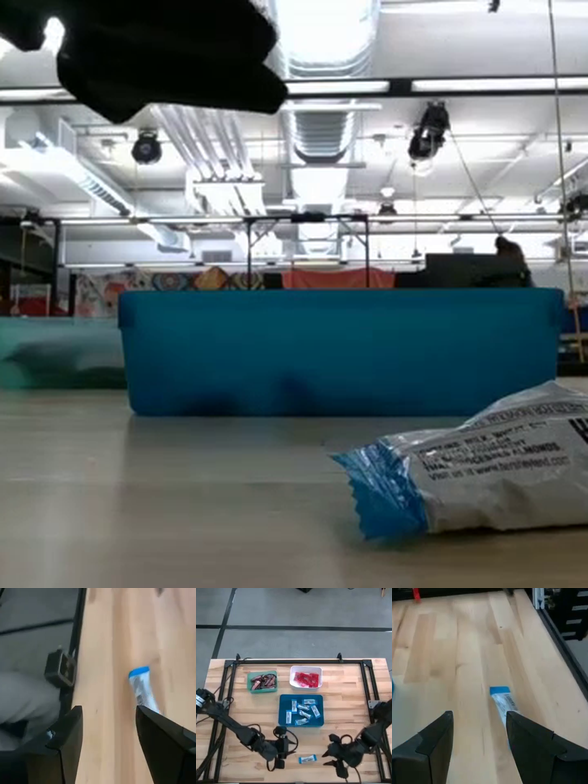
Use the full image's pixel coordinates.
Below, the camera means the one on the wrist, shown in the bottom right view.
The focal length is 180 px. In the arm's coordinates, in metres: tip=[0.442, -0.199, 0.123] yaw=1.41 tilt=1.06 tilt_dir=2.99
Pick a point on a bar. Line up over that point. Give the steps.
Bar: at (505, 702)
Going straight down, the gripper lands at: (477, 773)
Error right in the picture ≈ 0.040 m
Error up in the picture ≈ 0.083 m
Picture right, in the arm's axes = (cos(yaw), sin(yaw)) = (cos(1.41), sin(1.41)) = (0.160, 0.987)
Picture up, in the arm's axes = (-sin(yaw), cos(yaw)) = (-0.987, 0.160)
Move = error right × picture right + error up × picture up = 0.040 × (0.160, 0.987) + 0.083 × (-0.987, 0.160) = (-0.076, 0.053) m
Goal = tip + move = (0.442, -0.199) + (-0.076, 0.053) = (0.366, -0.146) m
Distance to move = √((-0.076)² + 0.053²) = 0.093 m
Lined up before moving (within 0.02 m)? 0.093 ≥ 0.02, so no
